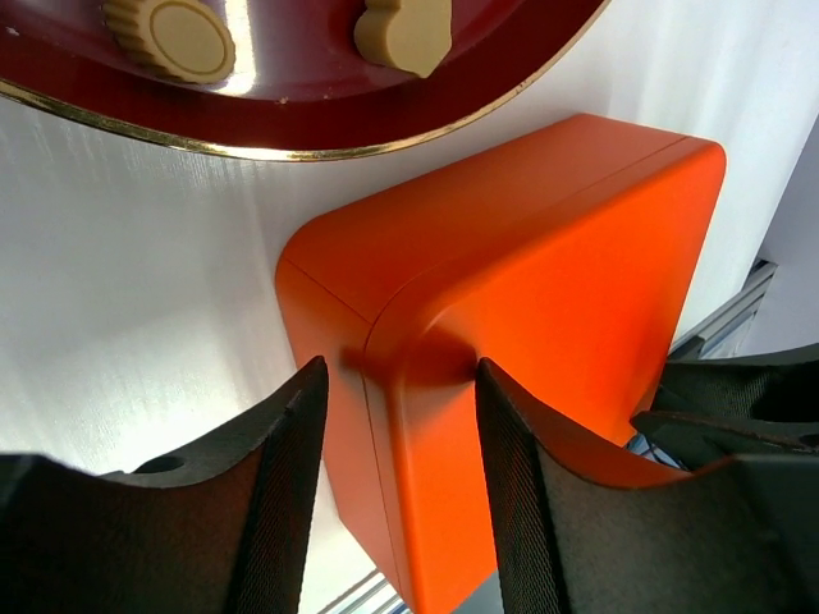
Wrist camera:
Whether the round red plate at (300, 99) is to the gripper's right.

Nope.

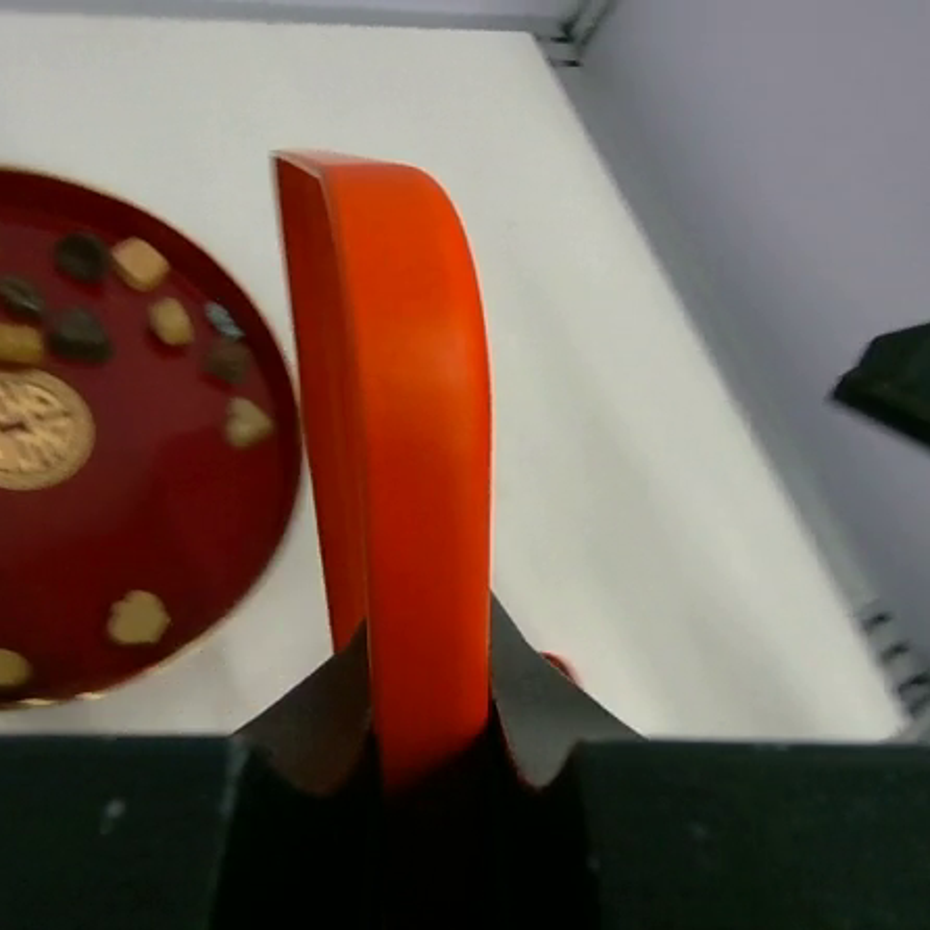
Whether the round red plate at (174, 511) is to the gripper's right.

Nope.

